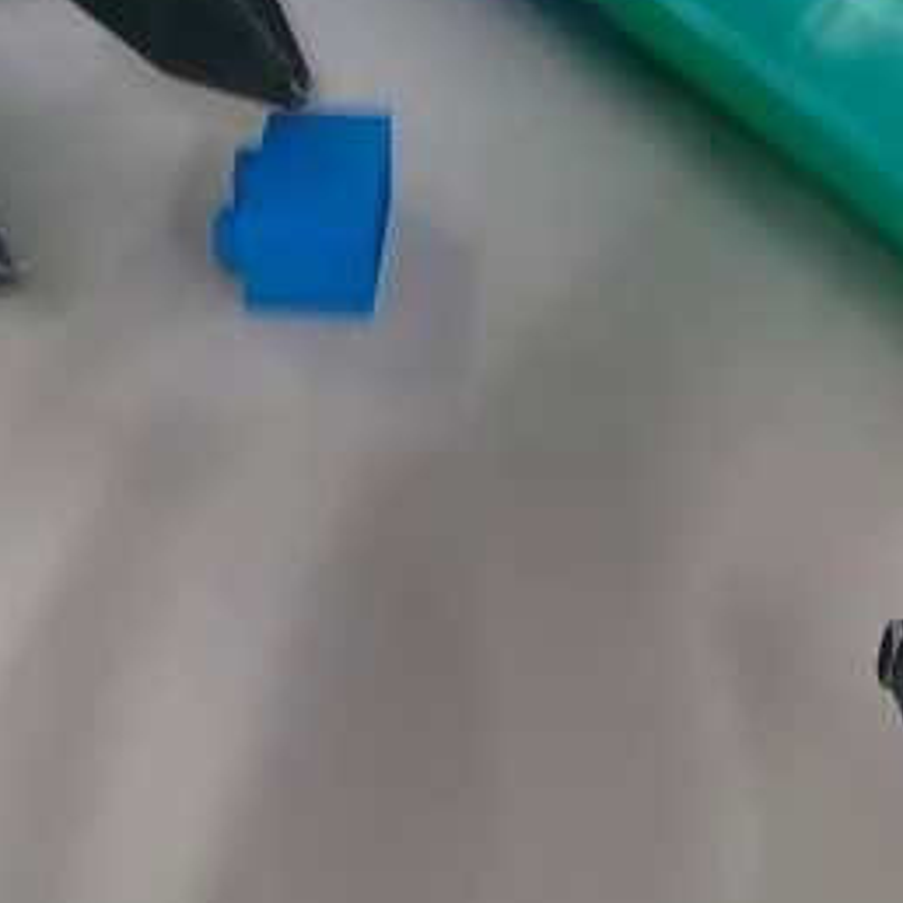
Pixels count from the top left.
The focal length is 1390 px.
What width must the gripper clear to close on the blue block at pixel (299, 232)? Approx. 2.3 centimeters.
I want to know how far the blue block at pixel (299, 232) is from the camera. Approx. 20.0 centimeters.
